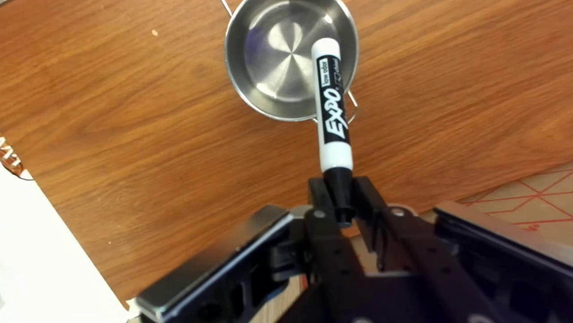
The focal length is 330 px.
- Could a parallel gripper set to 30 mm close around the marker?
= Yes.
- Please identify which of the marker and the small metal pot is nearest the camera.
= marker
